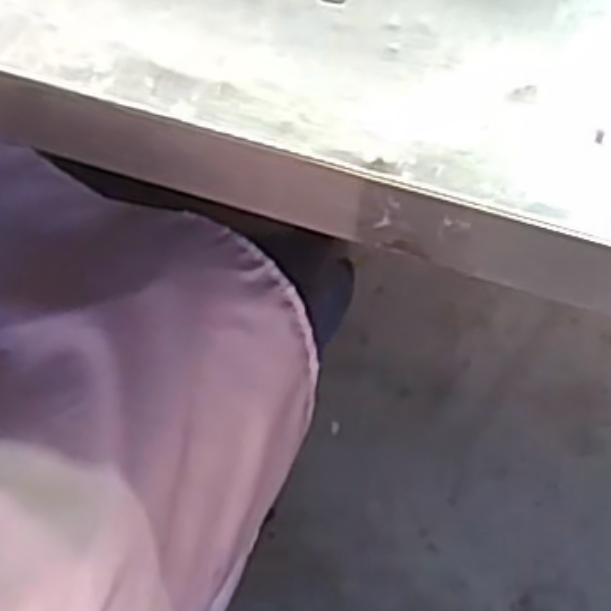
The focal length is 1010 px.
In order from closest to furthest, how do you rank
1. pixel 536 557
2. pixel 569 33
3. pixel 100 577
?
pixel 569 33 → pixel 100 577 → pixel 536 557

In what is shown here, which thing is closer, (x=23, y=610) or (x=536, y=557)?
(x=23, y=610)

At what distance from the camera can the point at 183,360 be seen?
1.557 feet

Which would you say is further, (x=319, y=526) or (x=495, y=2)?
(x=319, y=526)

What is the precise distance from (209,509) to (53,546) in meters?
0.085

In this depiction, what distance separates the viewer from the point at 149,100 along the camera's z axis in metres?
0.359

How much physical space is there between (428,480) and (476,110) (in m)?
0.783

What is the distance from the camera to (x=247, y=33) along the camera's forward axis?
1.229 feet

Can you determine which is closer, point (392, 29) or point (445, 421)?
point (392, 29)

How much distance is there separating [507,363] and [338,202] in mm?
809

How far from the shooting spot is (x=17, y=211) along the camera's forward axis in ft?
1.949

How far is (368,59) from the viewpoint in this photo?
0.367 meters

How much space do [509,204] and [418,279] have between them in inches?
32.26

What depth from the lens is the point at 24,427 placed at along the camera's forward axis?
1.459 feet

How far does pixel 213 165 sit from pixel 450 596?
76.5 cm

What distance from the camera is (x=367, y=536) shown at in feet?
3.499

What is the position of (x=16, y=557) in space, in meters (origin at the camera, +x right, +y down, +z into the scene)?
(-0.116, 0.101, 0.403)

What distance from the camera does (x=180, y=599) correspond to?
46.3cm

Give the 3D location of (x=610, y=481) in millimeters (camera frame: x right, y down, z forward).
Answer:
(324, 187, 1050)

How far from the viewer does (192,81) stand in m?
0.364

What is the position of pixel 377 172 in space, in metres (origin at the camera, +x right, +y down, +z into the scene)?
(0.025, -0.045, 0.344)

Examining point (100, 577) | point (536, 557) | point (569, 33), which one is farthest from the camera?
point (536, 557)

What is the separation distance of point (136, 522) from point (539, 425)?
74.2cm
